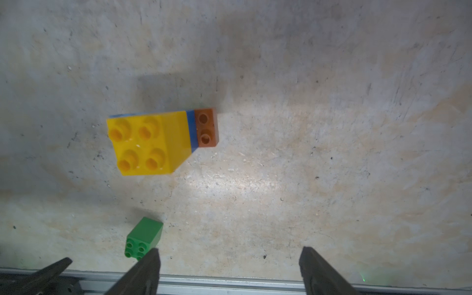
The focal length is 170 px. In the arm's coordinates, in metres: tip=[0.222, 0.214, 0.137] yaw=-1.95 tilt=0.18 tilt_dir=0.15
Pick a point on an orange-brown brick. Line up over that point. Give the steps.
Orange-brown brick: pixel (206, 128)
Where the gripper would land: (243, 166)
Offset right in the image ~ -0.031 m
Offset up in the image ~ 0.056 m
Image right, in the arm's axes = (cos(yaw), sin(yaw)) = (cos(-1.95), sin(-1.95)) = (-0.370, -0.929)
Image up, in the arm's axes = (-sin(yaw), cos(yaw)) = (0.929, -0.370)
Move = offset right * image right + offset up * image up = -0.031 * (-0.370, -0.929) + 0.056 * (0.929, -0.370) = (0.063, 0.008) m
New position = tip + move = (0.222, 0.214) + (0.063, 0.008) = (0.285, 0.222) m
Distance to move = sqrt(0.063**2 + 0.008**2) = 0.064 m
Lined up before the move (within 0.02 m)? 0.064 >= 0.02, so no
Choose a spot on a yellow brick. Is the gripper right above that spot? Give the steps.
Yellow brick: pixel (142, 145)
Where the gripper would land: (243, 166)
Offset right in the image ~ -0.053 m
Offset up in the image ~ 0.054 m
Image right, in the arm's axes = (cos(yaw), sin(yaw)) = (cos(-1.95), sin(-1.95)) = (-0.370, -0.929)
Image up, in the arm's axes = (-sin(yaw), cos(yaw)) = (0.929, -0.370)
Move = offset right * image right + offset up * image up = -0.053 * (-0.370, -0.929) + 0.054 * (0.929, -0.370) = (0.070, 0.029) m
New position = tip + move = (0.222, 0.214) + (0.070, 0.029) = (0.292, 0.243) m
Distance to move = sqrt(0.070**2 + 0.029**2) = 0.076 m
Lined up (within 0.02 m)? 0.076 >= 0.02, so no
